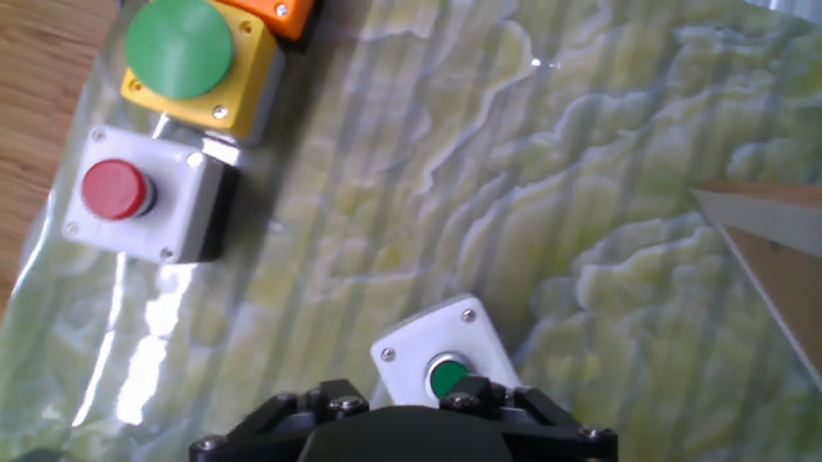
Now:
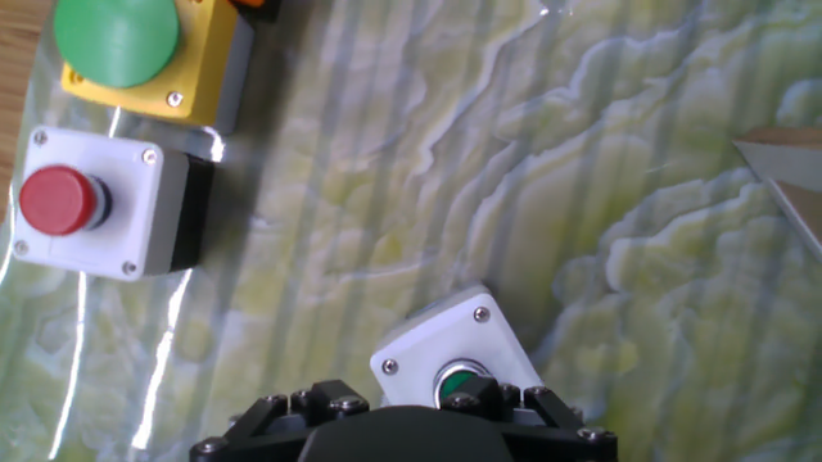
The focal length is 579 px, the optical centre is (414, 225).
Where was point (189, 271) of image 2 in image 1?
[210, 264]
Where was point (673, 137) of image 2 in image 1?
[640, 181]
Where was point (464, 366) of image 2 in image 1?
[451, 357]
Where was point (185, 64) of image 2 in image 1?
[232, 84]
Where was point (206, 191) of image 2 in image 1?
[232, 194]
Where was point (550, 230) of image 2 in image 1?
[530, 252]
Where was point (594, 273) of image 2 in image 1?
[566, 293]
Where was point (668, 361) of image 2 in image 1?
[625, 373]
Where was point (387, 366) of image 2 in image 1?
[385, 354]
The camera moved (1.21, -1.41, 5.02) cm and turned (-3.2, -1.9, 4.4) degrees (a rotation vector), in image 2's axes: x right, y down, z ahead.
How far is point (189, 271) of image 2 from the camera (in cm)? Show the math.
In image 1: (210, 264)
Lens distortion: small
With the camera's turn undone = (210, 264) rotated by (3.2, 1.9, -4.4) degrees = (234, 246)
Shift in x = 234 - 189 = 45 px
Pixels from centre = 234 - 414 = -180 px
Depth = (focal length × move right - pixels from centre × move ahead) / shift = (579 × 1.21 - (-180) × 5.02) / 45 = (700.59 - (-903.6)) / 45 = 1604.19 / 45 = 35.6 cm
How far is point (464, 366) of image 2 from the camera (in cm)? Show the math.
In image 1: (451, 357)
Lens distortion: small
With the camera's turn undone = (451, 357) rotated by (3.2, 1.9, -4.4) degrees = (479, 320)
Shift in y = 320 - 366 = -46 px
Pixels from centre = 320 - 225 = 95 px
Depth = (focal length × move down - pixels from centre × move ahead) / shift = (579 × (-1.41) - 95 × 5.02) / (-46) = (-816.39 - 476.9) / (-46) = -1293.29 / (-46) = 28.1 cm
